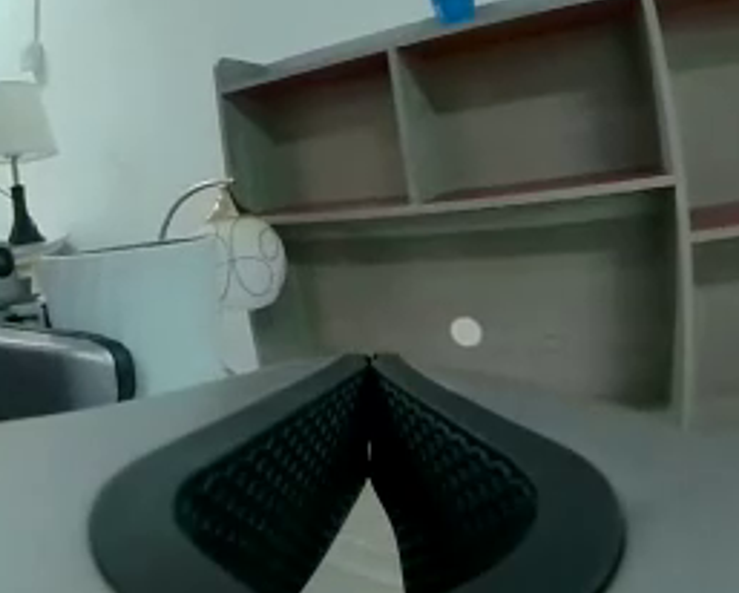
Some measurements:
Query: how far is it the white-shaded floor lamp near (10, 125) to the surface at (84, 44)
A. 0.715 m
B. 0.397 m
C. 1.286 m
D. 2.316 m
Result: B
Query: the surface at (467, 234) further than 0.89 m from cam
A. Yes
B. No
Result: B
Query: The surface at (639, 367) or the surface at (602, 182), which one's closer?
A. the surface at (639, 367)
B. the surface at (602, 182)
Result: B
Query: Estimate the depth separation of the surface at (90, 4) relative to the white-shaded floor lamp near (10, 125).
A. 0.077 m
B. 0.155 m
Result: B
